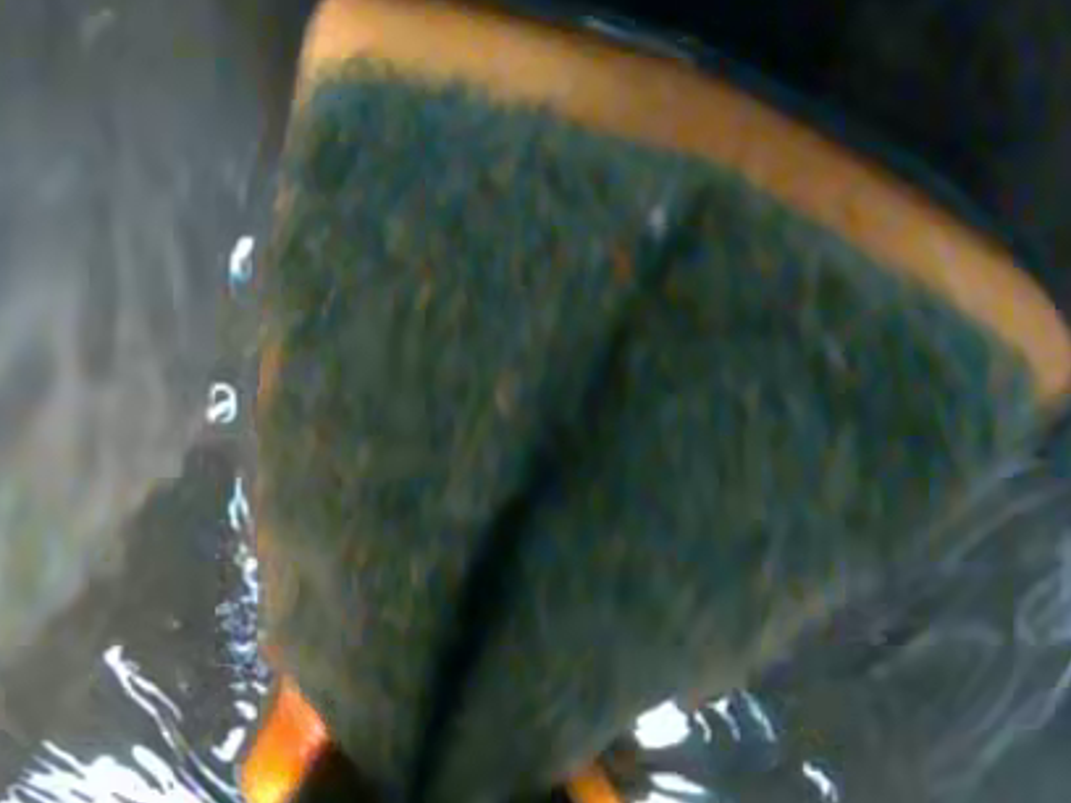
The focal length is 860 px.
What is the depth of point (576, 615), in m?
0.074
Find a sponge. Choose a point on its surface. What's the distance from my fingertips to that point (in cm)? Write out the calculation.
Where the fingertips would meet: pixel (422, 749), depth ≈ 9.5 cm
Sponge: pixel (654, 355), depth ≈ 7.0 cm
Ahead = object depth − fingertip depth = 7.0 − 9.5 = -2.5 cm
Right of the fingertips ≈ 1.9 cm
Down from the fingertips ≈ -4.1 cm
Distance = √(ahead² + right² + down²) = √((-2.5)² + 1.9² + (-4.1)²) = 5.2 cm
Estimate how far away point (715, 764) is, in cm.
9.8
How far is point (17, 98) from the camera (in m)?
0.073
